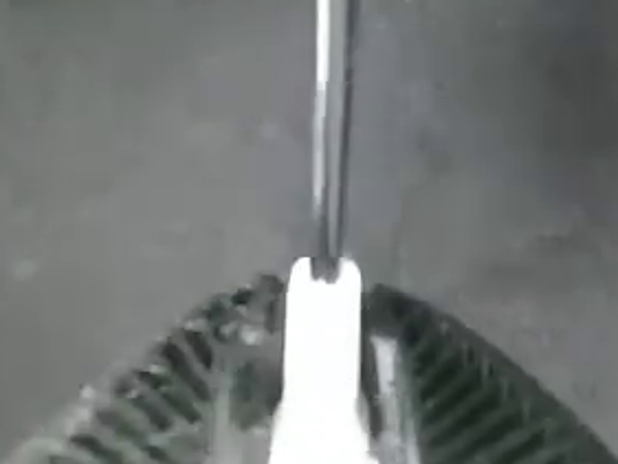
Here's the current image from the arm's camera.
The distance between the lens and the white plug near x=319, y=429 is 123 millimeters.
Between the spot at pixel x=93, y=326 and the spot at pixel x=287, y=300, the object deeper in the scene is the spot at pixel x=93, y=326.
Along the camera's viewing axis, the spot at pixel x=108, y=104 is 152 millimeters out.
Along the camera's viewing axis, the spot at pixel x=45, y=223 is 173 millimeters out.
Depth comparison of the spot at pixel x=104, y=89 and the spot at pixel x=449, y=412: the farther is the spot at pixel x=104, y=89.
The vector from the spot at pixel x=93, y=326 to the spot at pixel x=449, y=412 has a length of 102 millimeters.
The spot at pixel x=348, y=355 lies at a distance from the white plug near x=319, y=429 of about 10 millimeters.
